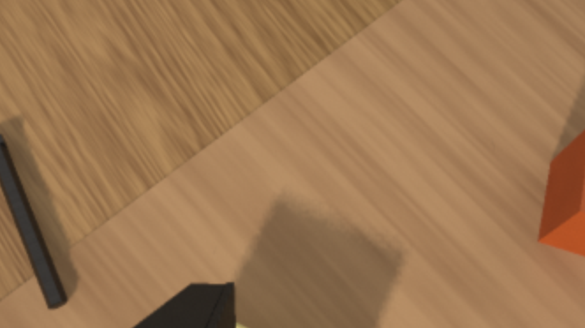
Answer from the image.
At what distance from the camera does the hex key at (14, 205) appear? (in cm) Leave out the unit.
25.5
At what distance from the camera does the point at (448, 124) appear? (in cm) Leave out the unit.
28.6
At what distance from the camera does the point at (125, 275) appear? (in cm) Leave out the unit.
25.4
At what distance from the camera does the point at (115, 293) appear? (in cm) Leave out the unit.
25.1
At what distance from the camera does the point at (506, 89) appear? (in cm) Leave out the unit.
29.5
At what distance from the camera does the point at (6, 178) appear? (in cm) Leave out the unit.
25.8
